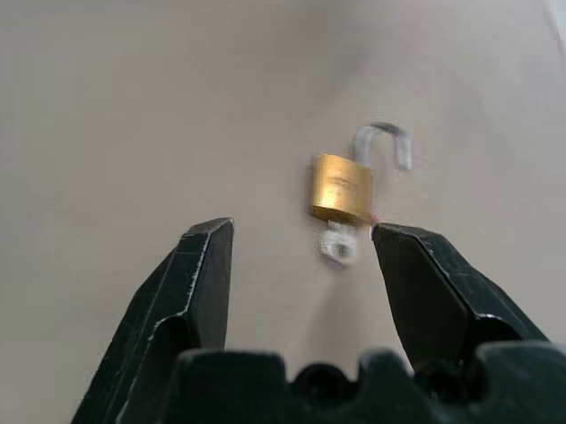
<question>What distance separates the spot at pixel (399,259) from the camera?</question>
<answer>8.8 cm.</answer>
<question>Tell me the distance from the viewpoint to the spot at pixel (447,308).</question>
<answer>6.5 cm.</answer>
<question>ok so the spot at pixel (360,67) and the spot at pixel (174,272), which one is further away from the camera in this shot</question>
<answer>The spot at pixel (360,67).</answer>
